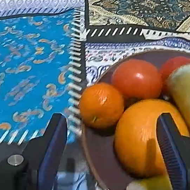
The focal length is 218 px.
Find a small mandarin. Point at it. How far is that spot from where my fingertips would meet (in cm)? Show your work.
Where the fingertips would meet: pixel (113, 119), depth ~ 13.1 cm
Small mandarin: pixel (100, 105), depth ~ 16.9 cm
Ahead = object depth - fingertip depth = 16.9 - 13.1 = 3.8 cm
Right of the fingertips ~ -1.0 cm
Down from the fingertips ~ -0.1 cm
Distance = sqrt(ahead**2 + right**2 + down**2) = sqrt(3.8**2 + (-1.0)**2 + (-0.1)**2) = 3.9 cm
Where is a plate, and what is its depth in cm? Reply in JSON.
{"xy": [92, 149], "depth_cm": 17.0}
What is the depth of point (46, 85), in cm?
22.7
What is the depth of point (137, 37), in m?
0.313
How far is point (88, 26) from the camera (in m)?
0.318
